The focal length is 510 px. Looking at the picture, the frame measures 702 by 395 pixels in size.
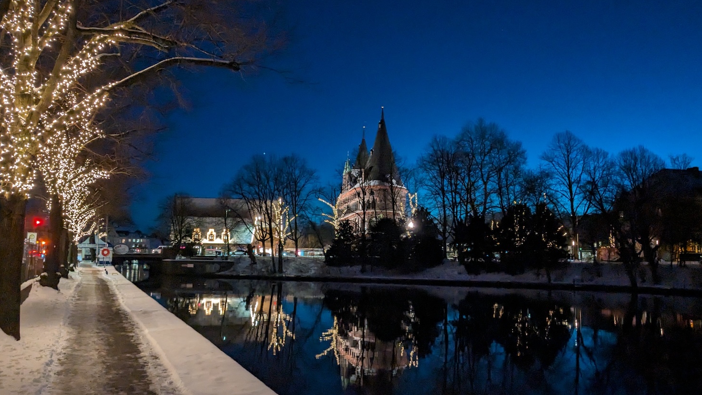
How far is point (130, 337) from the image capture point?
11.5 m

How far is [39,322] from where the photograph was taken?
495 inches

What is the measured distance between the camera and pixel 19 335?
10157 mm

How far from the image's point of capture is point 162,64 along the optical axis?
40.0 feet

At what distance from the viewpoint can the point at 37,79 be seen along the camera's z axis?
52.6 ft

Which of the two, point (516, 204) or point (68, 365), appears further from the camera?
point (516, 204)

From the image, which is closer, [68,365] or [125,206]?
[68,365]

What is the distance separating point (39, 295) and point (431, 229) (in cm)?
3896

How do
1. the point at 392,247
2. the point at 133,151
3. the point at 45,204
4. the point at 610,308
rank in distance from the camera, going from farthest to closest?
the point at 392,247 > the point at 45,204 > the point at 610,308 > the point at 133,151

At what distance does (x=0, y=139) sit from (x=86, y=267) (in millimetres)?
49662

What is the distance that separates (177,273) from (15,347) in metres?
43.6

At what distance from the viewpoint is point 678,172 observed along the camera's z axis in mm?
53453

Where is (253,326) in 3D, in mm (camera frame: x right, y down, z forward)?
(-3293, 4333, 17050)

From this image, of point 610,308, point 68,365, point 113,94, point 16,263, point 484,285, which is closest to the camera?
point 68,365

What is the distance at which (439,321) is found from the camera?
19267 millimetres

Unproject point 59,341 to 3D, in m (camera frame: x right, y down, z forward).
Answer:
(-6.10, 3.02, 10.55)

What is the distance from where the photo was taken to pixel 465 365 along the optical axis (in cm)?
1185

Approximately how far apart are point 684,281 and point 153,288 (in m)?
37.0

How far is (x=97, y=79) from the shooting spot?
57.5ft

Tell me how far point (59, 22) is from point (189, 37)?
2676mm

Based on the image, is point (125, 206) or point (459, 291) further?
point (125, 206)

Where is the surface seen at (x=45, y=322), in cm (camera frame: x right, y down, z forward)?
(-768, 314, 1263)

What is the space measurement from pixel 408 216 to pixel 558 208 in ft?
61.2
